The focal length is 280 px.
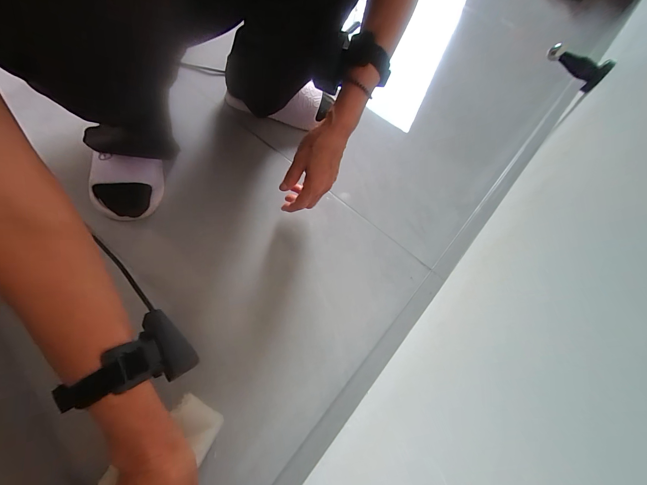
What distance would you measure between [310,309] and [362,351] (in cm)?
9.0

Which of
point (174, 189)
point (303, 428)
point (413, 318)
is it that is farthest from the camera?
point (174, 189)

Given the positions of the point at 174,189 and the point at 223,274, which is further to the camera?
the point at 174,189

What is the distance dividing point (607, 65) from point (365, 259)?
0.412m

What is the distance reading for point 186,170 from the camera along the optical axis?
508 mm

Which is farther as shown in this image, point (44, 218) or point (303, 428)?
point (303, 428)

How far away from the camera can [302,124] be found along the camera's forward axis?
1.714ft

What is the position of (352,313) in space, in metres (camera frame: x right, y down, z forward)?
(0.041, 0.101, 0.400)

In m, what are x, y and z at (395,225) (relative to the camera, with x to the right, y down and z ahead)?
(0.120, -0.028, 0.468)

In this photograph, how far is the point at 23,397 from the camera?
31.5cm

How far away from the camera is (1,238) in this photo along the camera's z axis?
7.52 inches

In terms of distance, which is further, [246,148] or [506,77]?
[506,77]

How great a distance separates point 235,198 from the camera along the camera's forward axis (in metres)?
0.484

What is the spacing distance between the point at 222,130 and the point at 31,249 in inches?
16.38

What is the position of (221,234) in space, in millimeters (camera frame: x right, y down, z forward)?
(-166, -14, 461)

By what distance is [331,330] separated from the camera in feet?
1.280

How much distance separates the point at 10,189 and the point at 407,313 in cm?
41.5

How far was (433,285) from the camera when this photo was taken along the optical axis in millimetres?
416

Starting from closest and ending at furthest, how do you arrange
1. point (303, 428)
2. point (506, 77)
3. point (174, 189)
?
1. point (303, 428)
2. point (174, 189)
3. point (506, 77)

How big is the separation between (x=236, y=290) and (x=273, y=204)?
14.9 centimetres

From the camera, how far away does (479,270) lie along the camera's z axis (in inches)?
10.64

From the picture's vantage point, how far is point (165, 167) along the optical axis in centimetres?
47.0

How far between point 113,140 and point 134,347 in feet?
1.098
